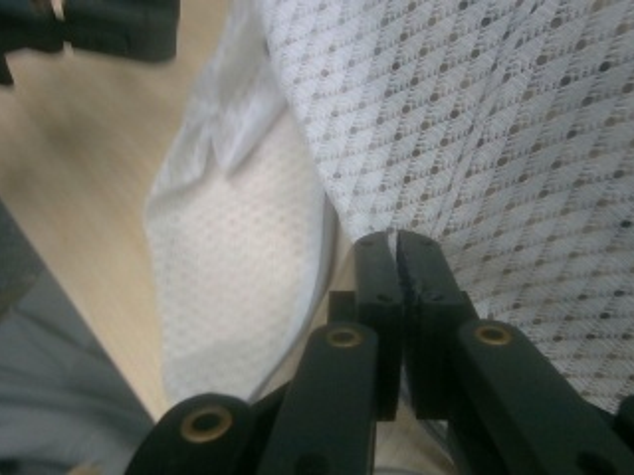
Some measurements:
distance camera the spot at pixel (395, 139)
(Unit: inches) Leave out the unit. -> 5.6
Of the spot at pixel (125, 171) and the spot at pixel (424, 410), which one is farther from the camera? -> spot at pixel (125, 171)
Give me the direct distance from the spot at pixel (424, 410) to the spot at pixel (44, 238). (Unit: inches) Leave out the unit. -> 9.8
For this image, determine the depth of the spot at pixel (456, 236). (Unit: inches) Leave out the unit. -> 5.4
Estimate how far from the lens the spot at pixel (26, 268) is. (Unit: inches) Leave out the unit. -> 43.6
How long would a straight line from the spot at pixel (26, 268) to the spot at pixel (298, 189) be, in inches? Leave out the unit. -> 45.0
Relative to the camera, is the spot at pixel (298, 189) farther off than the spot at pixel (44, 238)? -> nope
